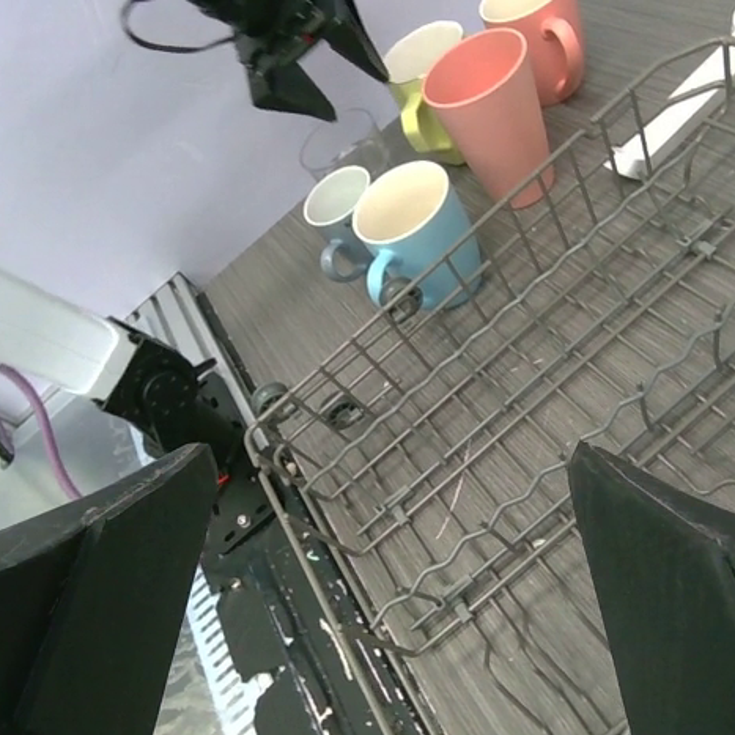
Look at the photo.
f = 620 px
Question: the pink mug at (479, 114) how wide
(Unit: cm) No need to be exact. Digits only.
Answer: 7

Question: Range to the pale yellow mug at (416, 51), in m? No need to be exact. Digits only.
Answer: 0.57

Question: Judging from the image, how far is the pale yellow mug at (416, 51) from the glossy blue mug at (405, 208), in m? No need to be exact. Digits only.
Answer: 0.18

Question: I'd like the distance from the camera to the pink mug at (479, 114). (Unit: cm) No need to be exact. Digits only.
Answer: 46

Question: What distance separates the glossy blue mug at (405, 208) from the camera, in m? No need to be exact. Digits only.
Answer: 0.50

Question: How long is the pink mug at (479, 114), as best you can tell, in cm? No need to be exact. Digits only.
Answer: 12

